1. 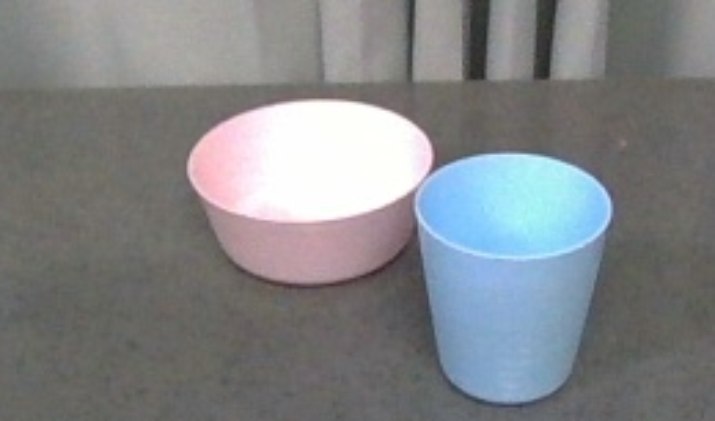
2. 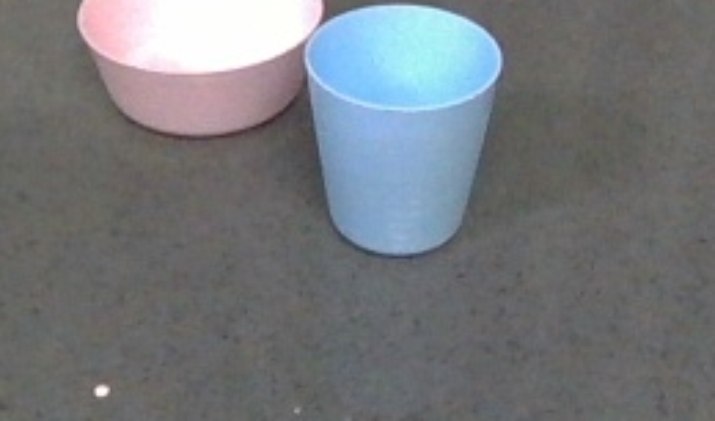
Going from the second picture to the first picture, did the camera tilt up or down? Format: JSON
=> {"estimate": "up"}
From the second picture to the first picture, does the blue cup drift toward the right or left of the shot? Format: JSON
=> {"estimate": "right"}
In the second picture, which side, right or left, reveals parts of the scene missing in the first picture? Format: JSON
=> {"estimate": "right"}
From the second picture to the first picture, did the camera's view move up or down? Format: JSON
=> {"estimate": "up"}
